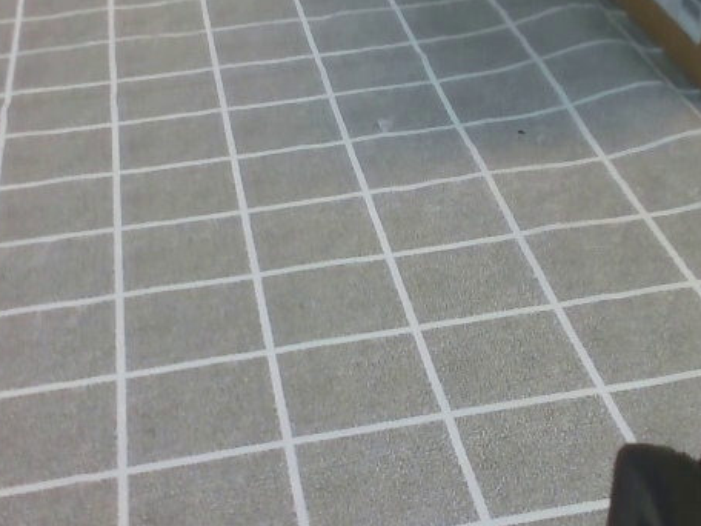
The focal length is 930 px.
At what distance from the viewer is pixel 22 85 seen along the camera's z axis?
0.443m

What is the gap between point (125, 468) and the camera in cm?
26.7

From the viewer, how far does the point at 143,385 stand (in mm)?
292

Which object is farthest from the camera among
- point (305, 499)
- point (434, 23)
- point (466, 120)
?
point (434, 23)

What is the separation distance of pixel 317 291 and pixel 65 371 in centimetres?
8.8

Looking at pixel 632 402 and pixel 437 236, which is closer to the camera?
pixel 632 402

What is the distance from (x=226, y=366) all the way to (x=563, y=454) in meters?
0.108

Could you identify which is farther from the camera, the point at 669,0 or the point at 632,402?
the point at 669,0

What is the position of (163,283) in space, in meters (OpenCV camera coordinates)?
(-0.066, 0.007, 0.330)

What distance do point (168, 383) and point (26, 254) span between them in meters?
0.092

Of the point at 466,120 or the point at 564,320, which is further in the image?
the point at 466,120

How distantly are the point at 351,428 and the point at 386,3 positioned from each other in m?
0.286

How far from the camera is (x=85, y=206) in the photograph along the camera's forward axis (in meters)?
0.367

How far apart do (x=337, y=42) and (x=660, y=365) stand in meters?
0.245

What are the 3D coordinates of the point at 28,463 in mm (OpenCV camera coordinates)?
(-94, 59, 270)

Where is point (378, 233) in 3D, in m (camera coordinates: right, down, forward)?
(0.011, -0.011, 0.348)

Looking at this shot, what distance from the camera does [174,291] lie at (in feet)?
1.072

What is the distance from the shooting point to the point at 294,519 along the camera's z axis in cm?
25.2

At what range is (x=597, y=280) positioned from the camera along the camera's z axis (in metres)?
0.323

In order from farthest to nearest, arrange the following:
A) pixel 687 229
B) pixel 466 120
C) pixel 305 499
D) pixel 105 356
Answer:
pixel 466 120 → pixel 687 229 → pixel 105 356 → pixel 305 499

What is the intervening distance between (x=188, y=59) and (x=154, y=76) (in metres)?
0.021

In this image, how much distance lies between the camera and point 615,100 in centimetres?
41.0

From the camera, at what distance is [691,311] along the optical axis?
309 millimetres
